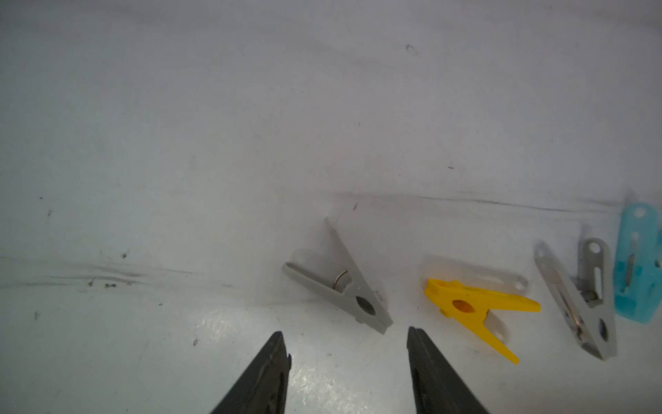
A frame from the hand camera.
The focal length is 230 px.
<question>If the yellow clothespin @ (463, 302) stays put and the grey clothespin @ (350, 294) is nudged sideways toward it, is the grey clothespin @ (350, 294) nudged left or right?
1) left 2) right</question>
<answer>2) right</answer>
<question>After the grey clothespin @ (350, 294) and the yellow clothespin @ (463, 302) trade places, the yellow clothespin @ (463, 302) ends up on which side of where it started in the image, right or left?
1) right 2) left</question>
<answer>2) left</answer>
